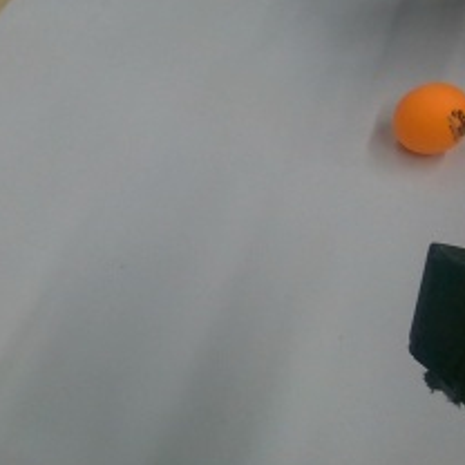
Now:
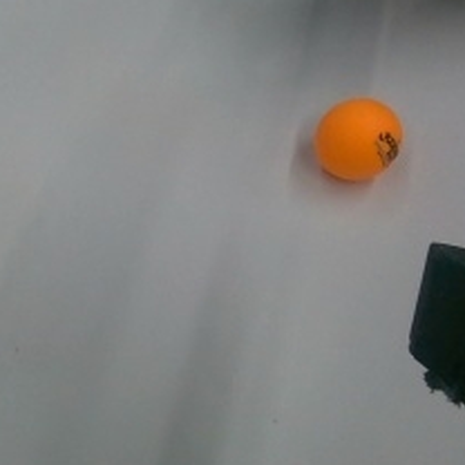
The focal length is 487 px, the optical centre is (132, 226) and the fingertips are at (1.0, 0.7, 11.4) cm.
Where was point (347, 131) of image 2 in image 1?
[421, 109]
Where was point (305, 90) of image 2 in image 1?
[386, 80]
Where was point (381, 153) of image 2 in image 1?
[452, 127]
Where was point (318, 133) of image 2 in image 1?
[396, 112]
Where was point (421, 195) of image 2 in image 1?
out of view
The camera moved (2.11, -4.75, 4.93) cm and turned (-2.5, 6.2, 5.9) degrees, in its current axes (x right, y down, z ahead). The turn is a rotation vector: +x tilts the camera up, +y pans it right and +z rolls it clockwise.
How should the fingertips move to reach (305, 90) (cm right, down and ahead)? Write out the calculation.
In image 1: (386, 80)
Lens distortion: small
Without the rotation = (386, 80) rotated by (2.5, -6.2, -5.9) degrees = (309, 42)
Disparity in y = 42 - 90 = -48 px
Pixels from centre = 42 - 226 = -184 px
Depth = (focal length * move down - pixels from centre * move ahead) / disparity = (487 * (-4.75) - (-184) * 4.93) / (-48) = (-2313.25 - (-907.12)) / (-48) = -1406.13 / (-48) = 29.3 cm
Right of the camera = (x - centre x) * depth / focal length = (305 - 132) * 29.3 / 487 = 10.4 cm
Down from the camera = (y - centre y) * depth / focal length = (90 - 226) * 29.3 / 487 = -8.2 cm
From the fingertips = (right, down, depth) - fingertips = (10.4, -8.2, 29.3) - (1.0, 0.7, 11.4) = (9.4, -8.9, 17.9) cm
Between the fingers? no
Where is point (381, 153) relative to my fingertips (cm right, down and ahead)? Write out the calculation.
In image 1: (452, 127)
Lens distortion: small
Without the rotation = (452, 127) rotated by (2.5, -6.2, -5.9) degrees = (372, 83)
Disparity in y = 83 - 153 = -70 px
Pixels from centre = 83 - 226 = -143 px
Depth = (focal length * move down - pixels from centre * move ahead) / disparity = (487 * (-4.75) - (-143) * 4.93) / (-70) = (-2313.25 - (-704.99)) / (-70) = -1608.26 / (-70) = 23.0 cm
Right of the camera = (x - centre x) * depth / focal length = (381 - 132) * 23.0 / 487 = 11.8 cm
Down from the camera = (y - centre y) * depth / focal length = (153 - 226) * 23.0 / 487 = -3.4 cm
From the fingertips = (right, down, depth) - fingertips = (11.8, -3.4, 23.0) - (1.0, 0.7, 11.4) = (10.8, -4.1, 11.6) cm
Between the fingers? no
